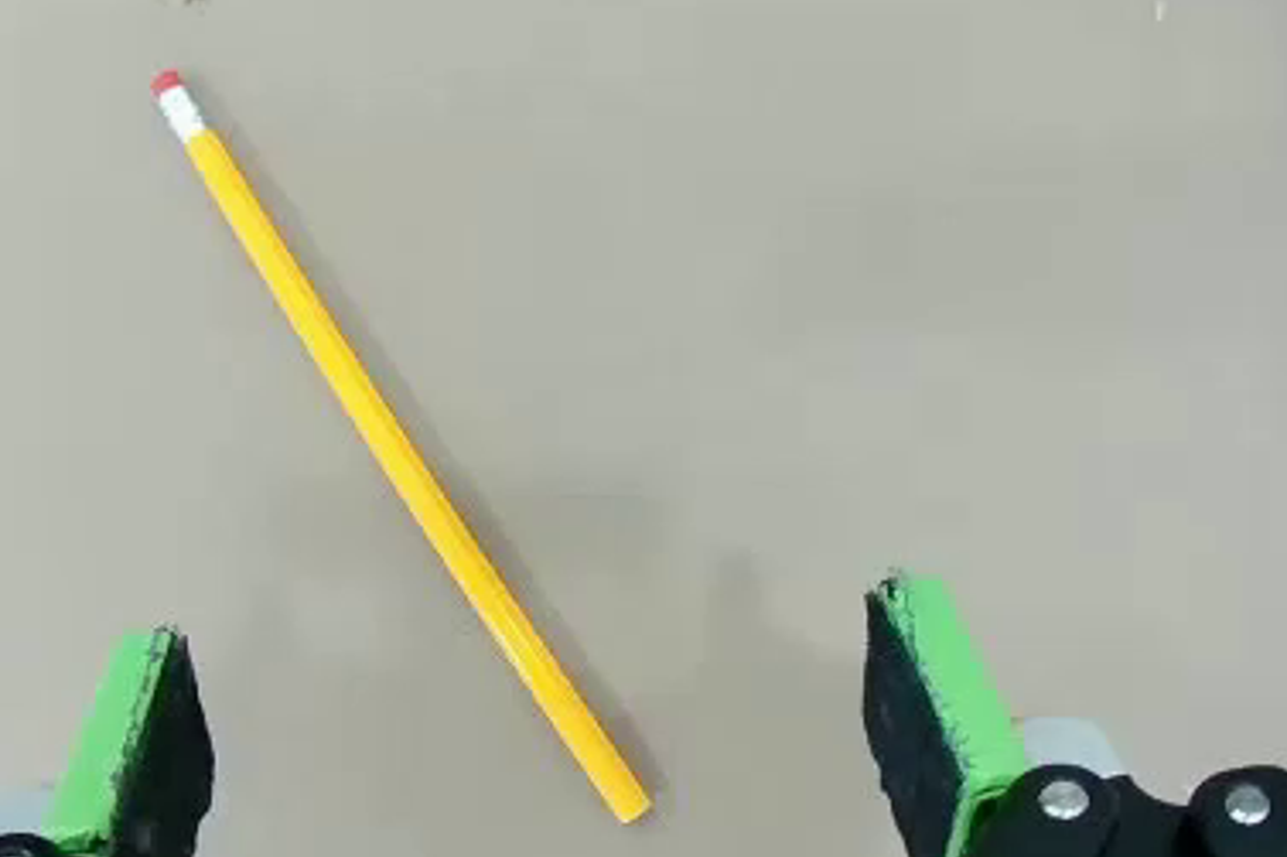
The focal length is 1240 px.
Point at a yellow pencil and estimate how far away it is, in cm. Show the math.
Position in the image: (336, 363)
Opposite edges: (154, 79), (636, 817)
Apparent span = √((636 - 154)² + (817 - 79)²) = 881 px
Real span ≈ 18.6 cm
Distance from the camera = focal length · real span / apparent span = 1240 · 18.6 / 881 = 26.2 cm
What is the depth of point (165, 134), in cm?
26.7
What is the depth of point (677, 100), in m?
0.25
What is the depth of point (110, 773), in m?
0.12
